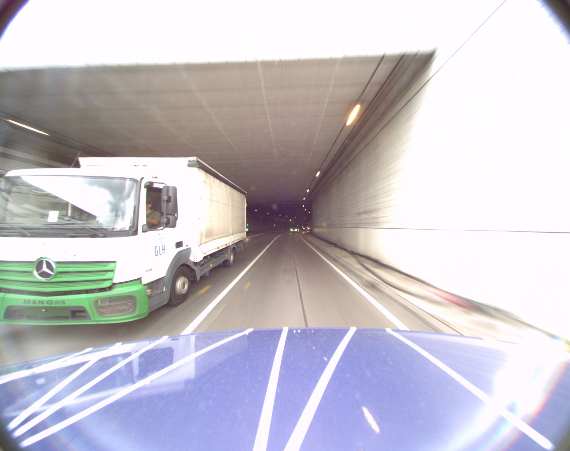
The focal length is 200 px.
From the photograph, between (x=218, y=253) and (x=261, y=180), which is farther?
(x=261, y=180)

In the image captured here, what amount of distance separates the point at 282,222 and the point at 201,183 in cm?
6244

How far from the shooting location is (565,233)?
7.59 feet

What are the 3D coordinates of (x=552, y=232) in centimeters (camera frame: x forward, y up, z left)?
(245, -6, -326)

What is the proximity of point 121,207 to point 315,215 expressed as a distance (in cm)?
2292

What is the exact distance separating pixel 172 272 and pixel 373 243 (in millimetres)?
6744

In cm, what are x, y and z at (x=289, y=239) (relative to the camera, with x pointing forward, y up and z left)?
(2144, -125, -37)

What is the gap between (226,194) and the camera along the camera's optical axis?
6.48 meters

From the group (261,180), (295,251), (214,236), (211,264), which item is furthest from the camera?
(261,180)

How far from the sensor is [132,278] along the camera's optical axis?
2.79 m

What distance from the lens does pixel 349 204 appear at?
10780 mm

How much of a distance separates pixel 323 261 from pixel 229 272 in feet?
13.1

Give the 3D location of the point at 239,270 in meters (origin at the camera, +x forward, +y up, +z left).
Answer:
(7.65, -1.61, 1.78)

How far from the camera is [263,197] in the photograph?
26.4 meters

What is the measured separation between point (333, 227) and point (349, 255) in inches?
198

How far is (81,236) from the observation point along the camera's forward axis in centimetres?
278

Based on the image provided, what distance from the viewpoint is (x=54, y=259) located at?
2704 millimetres

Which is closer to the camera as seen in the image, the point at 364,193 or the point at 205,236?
the point at 205,236

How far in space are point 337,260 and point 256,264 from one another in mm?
3539

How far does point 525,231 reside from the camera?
108 inches

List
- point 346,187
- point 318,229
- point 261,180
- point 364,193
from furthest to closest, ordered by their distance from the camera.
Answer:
point 318,229, point 261,180, point 346,187, point 364,193

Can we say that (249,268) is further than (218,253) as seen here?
Yes

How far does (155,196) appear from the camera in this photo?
10.9 ft
